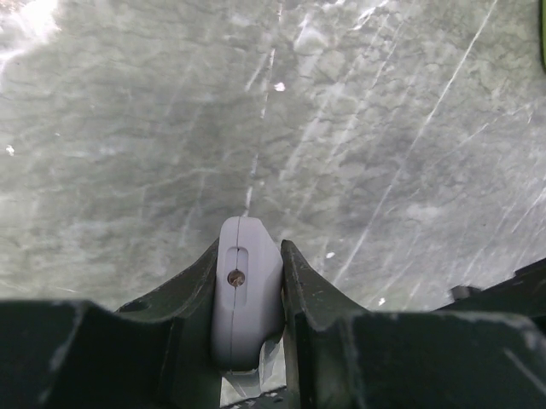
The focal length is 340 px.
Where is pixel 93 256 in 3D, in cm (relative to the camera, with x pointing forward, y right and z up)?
(18.3, -9.8, -2.7)

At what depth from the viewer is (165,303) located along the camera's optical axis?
3.01 inches

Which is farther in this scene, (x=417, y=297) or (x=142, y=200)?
(x=417, y=297)

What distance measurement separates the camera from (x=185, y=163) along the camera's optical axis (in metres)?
0.19

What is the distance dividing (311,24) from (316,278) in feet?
0.55

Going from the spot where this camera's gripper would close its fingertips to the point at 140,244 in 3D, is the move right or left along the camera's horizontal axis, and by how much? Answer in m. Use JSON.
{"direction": "left", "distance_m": 0.071}

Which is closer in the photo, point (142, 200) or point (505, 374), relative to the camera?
point (505, 374)

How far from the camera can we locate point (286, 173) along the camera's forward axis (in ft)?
0.75

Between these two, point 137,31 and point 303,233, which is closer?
point 137,31

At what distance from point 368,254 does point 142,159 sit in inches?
8.37

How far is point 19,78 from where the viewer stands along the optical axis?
142 millimetres

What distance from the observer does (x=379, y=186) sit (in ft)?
0.92

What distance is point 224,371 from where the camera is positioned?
9.5 cm

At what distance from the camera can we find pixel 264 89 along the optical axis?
0.657ft

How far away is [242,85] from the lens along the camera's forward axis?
193 millimetres

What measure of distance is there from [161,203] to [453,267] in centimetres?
35.4

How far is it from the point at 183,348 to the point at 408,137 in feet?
0.87

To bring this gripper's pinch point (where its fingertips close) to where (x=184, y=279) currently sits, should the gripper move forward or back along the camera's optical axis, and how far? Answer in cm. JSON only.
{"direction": "back", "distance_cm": 5.4}

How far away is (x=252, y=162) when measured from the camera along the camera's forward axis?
213 mm

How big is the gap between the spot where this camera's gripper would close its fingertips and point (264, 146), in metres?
0.09

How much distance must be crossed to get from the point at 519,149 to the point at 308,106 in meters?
0.31

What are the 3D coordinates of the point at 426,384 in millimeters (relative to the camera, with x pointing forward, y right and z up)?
(30, 14, -16)

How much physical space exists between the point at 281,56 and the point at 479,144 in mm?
250

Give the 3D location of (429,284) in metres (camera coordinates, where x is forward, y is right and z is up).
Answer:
(0.381, 0.181, -0.089)

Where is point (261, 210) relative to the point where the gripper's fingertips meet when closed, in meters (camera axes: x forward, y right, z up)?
(0.080, -0.001, 0.015)

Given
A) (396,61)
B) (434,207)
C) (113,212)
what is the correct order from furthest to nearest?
(434,207), (396,61), (113,212)

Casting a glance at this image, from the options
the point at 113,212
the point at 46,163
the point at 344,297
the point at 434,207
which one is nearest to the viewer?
the point at 344,297
